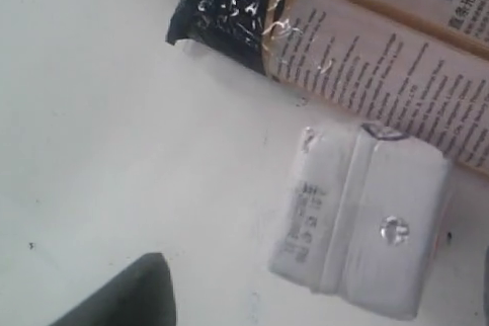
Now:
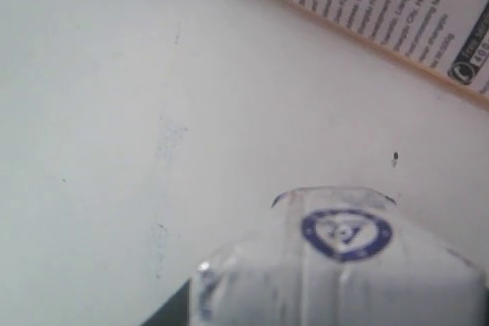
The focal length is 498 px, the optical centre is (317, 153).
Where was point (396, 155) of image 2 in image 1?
[450, 235]
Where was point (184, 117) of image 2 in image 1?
[272, 204]
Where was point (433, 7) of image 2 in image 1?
[475, 123]
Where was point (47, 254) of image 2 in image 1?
hidden
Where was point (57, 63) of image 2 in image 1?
[171, 160]
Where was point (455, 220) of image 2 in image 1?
out of view
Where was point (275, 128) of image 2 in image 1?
hidden
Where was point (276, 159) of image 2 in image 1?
hidden
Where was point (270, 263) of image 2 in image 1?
moved
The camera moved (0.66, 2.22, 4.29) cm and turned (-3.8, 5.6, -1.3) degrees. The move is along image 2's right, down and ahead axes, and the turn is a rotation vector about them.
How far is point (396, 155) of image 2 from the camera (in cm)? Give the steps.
Same point in image 1: (450, 235)
Lens distortion: small
Without the rotation = (450, 235) rotated by (3.8, -5.6, 1.3) degrees = (397, 202)
Disparity in y = 202 − 155 = 47 px
Pixels from centre = 202 − 153 = 49 px
Depth = (focal length × move down − pixels from centre × move ahead) / disparity = (498 × 2.22 − 49 × 4.29) / 47 = (1105.56 − 210.21) / 47 = 895.35 / 47 = 19.1 cm
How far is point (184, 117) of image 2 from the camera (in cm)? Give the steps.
Same point in image 1: (272, 204)
Lens distortion: small
Without the rotation = (272, 204) rotated by (3.8, -5.6, 1.3) degrees = (222, 170)
Disparity in y = 170 − 117 = 53 px
Pixels from centre = 170 − 153 = 17 px
Depth = (focal length × move down − pixels from centre × move ahead) / disparity = (498 × 2.22 − 17 × 4.29) / 53 = (1105.56 − 72.93) / 53 = 1032.63 / 53 = 19.5 cm
